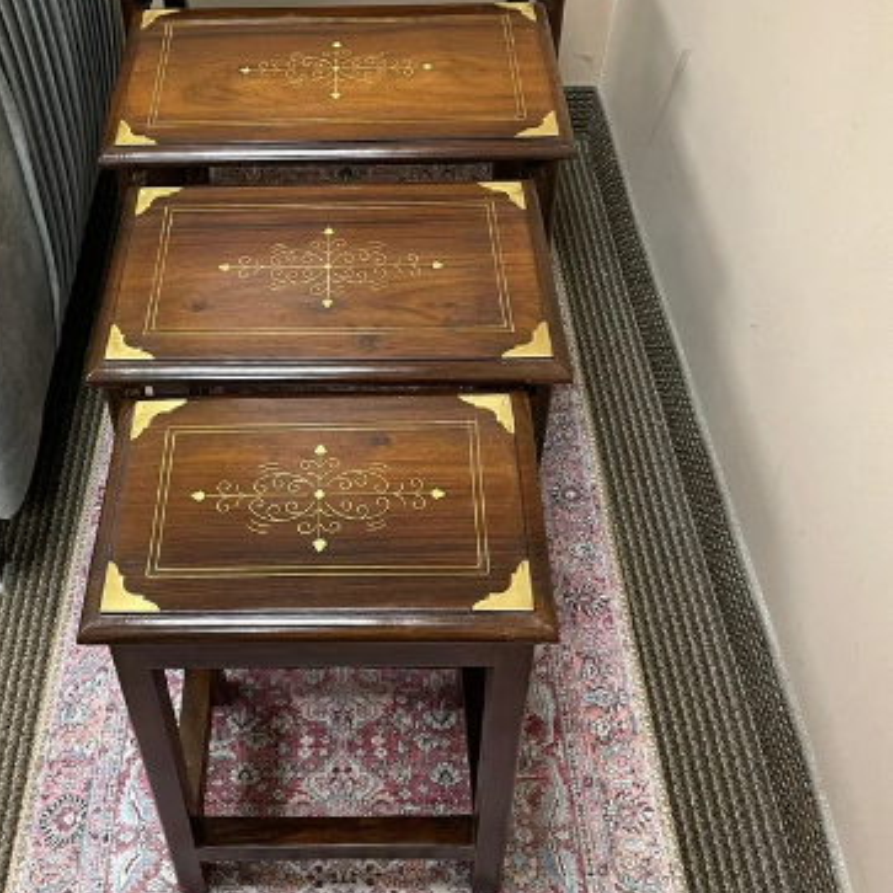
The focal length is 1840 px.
Prompt: How far does the camera sit from the smallest nesting table at (321, 591)?
(A) 1.47 m
(B) 0.94 m
Response: A

Prompt: What's the camera depth reading for the nesting table set at (330, 323)?
(A) 4.23 m
(B) 6.75 m
(C) 1.66 m
(D) 2.65 m
Response: C

Prompt: Along the viewing direction, how far away is the table leg at (498, 763)?
(A) 0.75 m
(B) 1.56 m
Response: B

Prompt: How distant is the dark wood table top at (330, 286) from the table leg at (498, 763)?
(A) 0.45 m
(B) 0.12 m
(C) 0.24 m
Response: A

